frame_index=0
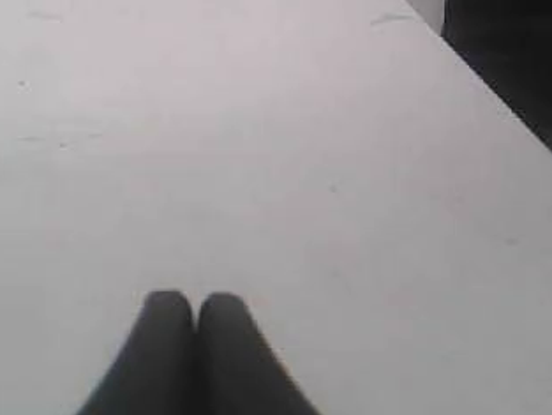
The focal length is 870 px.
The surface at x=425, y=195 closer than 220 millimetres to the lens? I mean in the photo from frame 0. No
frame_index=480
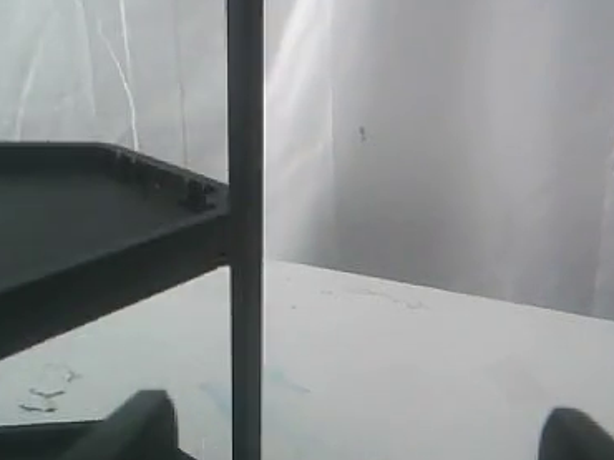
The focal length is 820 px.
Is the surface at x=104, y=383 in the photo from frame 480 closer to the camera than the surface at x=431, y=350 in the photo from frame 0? No
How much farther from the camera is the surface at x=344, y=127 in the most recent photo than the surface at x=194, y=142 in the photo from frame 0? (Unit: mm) 241 millimetres
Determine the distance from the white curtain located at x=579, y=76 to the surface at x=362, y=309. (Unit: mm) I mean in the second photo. 249 millimetres
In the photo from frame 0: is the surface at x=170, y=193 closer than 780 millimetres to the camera Yes
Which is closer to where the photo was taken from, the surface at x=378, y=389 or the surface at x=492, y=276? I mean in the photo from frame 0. The surface at x=378, y=389
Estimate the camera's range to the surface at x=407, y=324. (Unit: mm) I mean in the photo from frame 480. 605 millimetres
